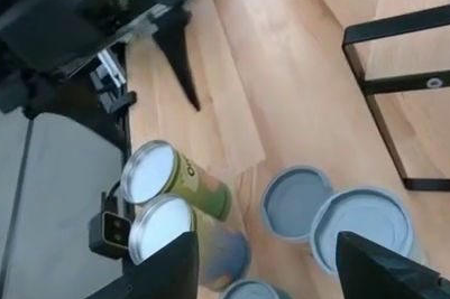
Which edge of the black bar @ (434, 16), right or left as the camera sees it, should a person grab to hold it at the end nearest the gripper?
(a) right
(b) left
b
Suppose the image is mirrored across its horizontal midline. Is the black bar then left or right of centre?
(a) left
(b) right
b
